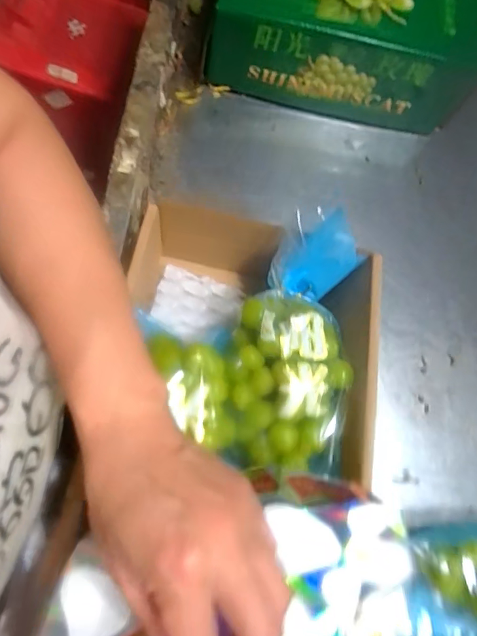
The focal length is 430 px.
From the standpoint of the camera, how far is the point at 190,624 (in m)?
0.181

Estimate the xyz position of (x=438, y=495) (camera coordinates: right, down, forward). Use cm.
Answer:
(21.8, 19.5, 51.2)

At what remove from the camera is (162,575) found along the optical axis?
0.178 meters

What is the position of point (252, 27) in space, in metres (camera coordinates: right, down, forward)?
(0.018, -0.385, 0.561)

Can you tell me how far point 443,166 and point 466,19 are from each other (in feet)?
0.603

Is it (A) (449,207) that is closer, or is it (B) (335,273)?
(B) (335,273)

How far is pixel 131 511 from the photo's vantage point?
0.626ft

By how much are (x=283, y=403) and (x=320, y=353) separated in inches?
2.26

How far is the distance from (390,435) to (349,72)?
0.466m

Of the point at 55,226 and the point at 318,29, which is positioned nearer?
the point at 55,226

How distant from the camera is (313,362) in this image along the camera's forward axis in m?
0.408

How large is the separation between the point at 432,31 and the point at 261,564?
643 millimetres

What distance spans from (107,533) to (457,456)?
0.458 m

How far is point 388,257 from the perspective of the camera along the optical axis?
1.954ft

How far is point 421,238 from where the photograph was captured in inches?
24.12

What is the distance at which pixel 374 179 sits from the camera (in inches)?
25.19

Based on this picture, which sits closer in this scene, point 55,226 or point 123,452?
point 123,452

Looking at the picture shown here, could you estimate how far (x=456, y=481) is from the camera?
52.2cm

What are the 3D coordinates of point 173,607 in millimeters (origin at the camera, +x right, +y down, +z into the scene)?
(-27, 117, 179)

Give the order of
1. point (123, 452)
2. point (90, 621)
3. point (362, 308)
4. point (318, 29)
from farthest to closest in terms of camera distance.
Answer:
point (318, 29)
point (362, 308)
point (90, 621)
point (123, 452)

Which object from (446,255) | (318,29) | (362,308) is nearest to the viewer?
(362,308)

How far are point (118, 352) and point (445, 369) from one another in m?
0.458

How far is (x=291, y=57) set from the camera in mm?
567
